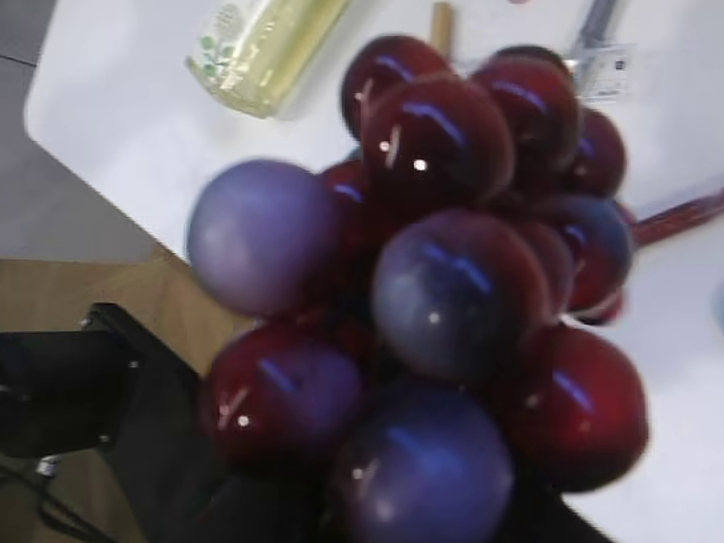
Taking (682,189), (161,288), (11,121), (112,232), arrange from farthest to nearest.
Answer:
(161,288) > (112,232) > (11,121) > (682,189)

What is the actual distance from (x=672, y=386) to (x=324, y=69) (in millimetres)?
328

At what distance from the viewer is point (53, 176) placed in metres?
1.297

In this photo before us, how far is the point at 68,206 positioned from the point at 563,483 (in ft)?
4.765

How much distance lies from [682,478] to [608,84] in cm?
22.3

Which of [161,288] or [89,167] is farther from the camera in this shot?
[161,288]

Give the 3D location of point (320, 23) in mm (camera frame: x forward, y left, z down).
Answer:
(478, 30, -181)

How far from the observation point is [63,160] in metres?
0.693

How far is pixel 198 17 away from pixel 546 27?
0.319 m

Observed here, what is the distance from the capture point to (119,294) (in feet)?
6.297

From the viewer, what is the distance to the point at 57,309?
209.7 cm

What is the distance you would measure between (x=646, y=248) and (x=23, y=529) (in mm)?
2309

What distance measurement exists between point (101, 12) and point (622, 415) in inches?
27.55

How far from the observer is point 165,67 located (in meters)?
0.603

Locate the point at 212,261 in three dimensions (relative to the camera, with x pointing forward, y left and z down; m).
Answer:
(0.081, 0.018, -0.001)

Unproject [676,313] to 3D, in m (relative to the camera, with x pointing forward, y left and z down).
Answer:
(0.356, -0.173, 0.023)

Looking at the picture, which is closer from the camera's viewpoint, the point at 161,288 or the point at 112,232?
the point at 112,232

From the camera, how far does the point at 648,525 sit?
36.2cm

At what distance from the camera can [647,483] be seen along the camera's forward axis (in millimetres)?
363

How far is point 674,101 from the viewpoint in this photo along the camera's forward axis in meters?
0.358

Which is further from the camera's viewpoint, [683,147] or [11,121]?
[11,121]

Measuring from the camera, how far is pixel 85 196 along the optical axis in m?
1.387

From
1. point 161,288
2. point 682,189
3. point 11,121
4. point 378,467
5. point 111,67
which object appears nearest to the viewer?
point 378,467
